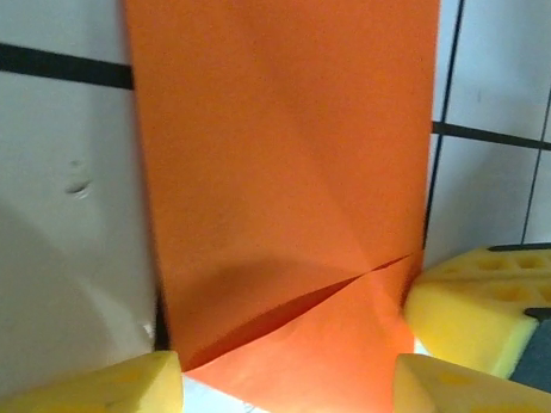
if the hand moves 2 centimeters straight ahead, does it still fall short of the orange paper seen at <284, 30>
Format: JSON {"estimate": true}
